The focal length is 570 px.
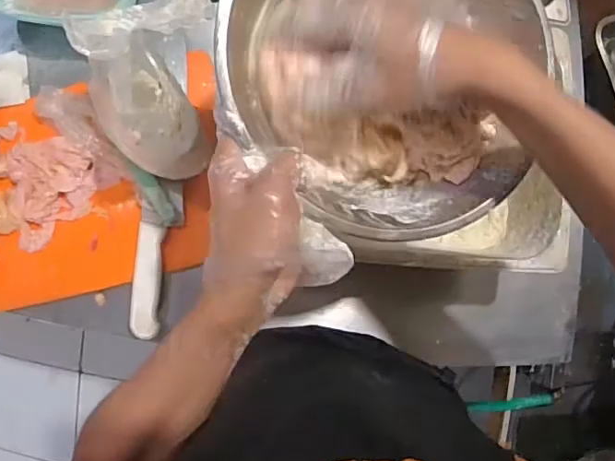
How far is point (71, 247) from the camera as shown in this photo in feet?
2.052

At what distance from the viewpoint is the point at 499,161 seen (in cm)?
42.1

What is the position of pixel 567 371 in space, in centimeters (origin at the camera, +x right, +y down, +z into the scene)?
(43.6, 25.6, 86.8)

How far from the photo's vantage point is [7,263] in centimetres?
61.6

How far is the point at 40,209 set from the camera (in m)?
0.611

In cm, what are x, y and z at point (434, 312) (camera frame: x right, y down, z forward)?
(15.3, 10.3, 67.1)

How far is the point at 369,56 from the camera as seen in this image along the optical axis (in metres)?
0.337

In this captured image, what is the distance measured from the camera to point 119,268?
0.641 meters

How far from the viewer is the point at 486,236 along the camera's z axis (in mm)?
656

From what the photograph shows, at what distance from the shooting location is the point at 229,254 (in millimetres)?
339

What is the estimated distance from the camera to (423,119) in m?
0.385
